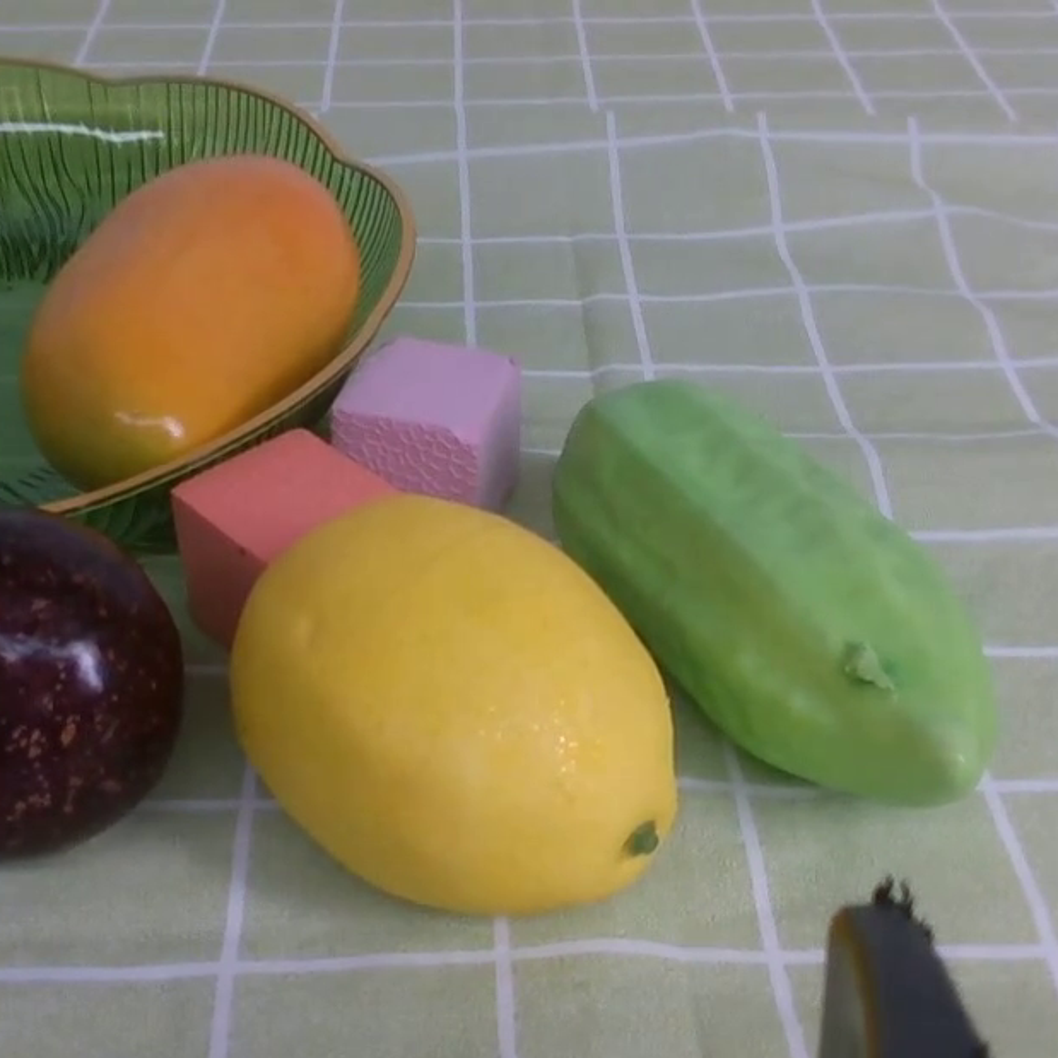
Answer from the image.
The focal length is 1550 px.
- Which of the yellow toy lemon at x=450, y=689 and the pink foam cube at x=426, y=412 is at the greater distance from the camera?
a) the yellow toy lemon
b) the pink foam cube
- b
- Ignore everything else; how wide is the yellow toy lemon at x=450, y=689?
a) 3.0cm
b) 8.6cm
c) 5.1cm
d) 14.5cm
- b
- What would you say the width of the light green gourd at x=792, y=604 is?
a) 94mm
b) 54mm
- b
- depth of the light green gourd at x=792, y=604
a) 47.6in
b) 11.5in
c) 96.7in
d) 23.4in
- b
